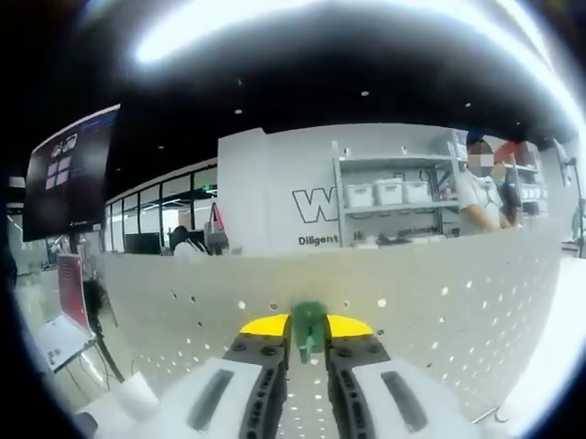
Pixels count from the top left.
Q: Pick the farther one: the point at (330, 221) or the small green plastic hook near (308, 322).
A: The point at (330, 221)
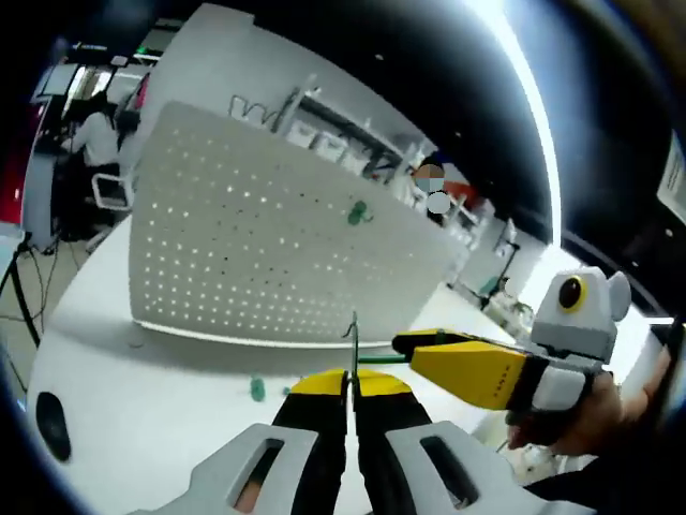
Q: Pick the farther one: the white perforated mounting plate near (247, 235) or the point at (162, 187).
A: The white perforated mounting plate near (247, 235)
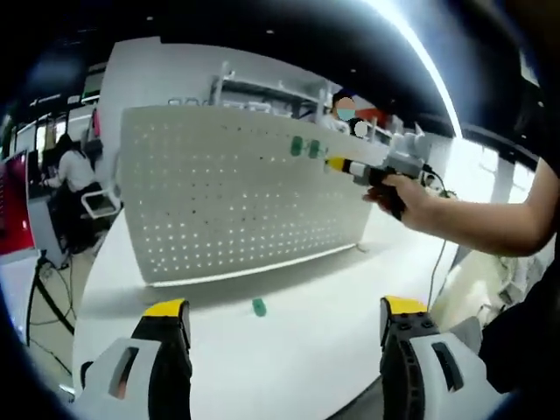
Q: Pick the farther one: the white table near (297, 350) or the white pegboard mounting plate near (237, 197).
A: The white pegboard mounting plate
